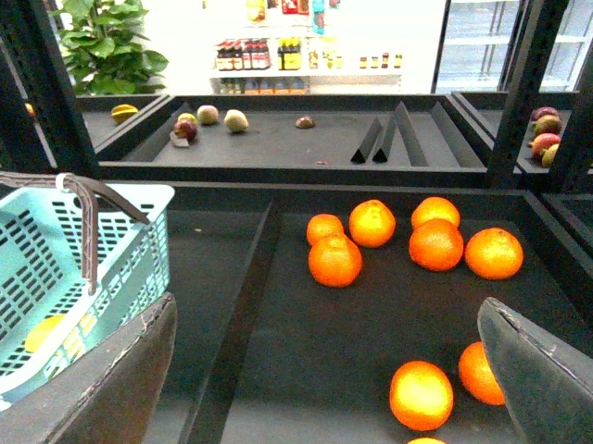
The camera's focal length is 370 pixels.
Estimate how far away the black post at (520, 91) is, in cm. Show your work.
Actual size ≈ 5.4 cm
Endpoints: (510, 88), (536, 96)
Size in the image = √((536 − 510)² + (96 − 88)²) = 27 px
Depth = focal length × actual size / size in the image = 370 × 5.4 / 27 = 74.0 cm
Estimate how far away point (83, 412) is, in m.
0.063
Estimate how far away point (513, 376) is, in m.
0.086
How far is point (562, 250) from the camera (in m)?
0.667
